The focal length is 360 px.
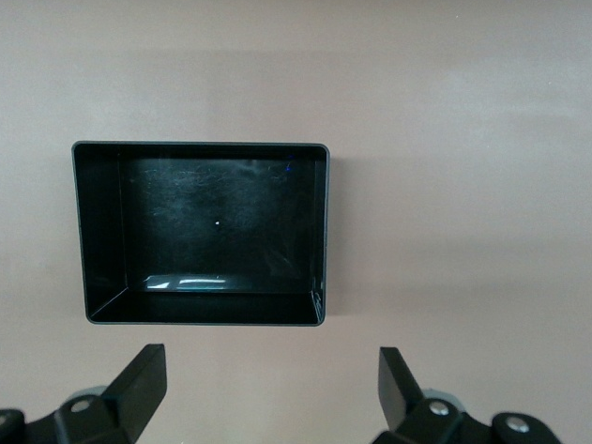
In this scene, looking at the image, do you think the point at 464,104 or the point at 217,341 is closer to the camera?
the point at 464,104

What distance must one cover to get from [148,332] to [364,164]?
1.427 ft

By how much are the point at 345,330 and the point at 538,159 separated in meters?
0.40

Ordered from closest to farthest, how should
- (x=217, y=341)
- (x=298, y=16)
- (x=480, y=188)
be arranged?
(x=298, y=16) < (x=480, y=188) < (x=217, y=341)

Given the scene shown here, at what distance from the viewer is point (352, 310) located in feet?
1.90

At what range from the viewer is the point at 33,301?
1.897 feet

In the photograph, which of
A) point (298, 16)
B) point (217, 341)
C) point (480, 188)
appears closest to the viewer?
point (298, 16)

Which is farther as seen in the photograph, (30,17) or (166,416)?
(166,416)

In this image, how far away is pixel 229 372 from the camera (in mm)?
596

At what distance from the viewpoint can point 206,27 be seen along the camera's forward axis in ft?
1.69

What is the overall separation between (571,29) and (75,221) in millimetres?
786

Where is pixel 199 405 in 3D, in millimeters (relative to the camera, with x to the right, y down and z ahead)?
(-162, 309, 605)

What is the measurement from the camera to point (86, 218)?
48.6 cm

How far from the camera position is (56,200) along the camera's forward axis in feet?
1.82

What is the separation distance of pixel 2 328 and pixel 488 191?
79.8 cm

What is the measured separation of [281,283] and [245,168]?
0.19 meters

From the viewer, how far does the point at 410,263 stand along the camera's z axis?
1.859 ft

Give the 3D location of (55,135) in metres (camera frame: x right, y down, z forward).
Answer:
(-0.357, -0.128, 0.539)

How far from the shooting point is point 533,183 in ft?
1.79

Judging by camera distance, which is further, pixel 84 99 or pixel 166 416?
pixel 166 416

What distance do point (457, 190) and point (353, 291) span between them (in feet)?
0.73

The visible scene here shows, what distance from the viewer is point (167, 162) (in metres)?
0.54

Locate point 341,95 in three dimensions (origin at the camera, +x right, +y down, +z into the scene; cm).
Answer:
(6.7, -18.5, 52.8)
